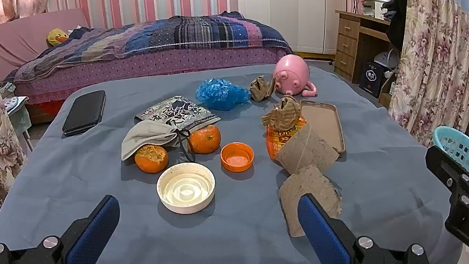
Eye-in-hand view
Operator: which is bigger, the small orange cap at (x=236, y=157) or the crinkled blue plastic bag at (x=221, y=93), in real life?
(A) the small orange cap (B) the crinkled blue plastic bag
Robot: B
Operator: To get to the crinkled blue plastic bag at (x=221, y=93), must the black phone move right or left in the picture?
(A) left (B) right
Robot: B
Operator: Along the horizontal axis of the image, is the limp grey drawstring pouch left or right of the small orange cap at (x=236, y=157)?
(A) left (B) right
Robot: A
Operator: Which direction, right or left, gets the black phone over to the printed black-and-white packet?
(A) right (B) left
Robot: A
